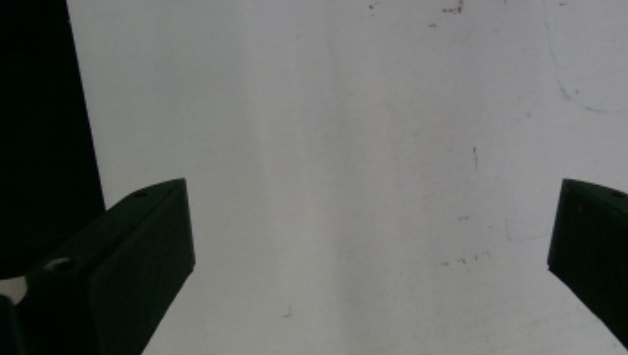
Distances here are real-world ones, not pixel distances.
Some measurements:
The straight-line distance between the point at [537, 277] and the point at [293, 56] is 214 millimeters.
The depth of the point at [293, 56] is 246 millimeters.
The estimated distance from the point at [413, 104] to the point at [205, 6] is 145 millimeters.
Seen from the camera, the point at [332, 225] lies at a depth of 249 millimeters.
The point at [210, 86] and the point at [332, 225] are 116 millimeters apart.
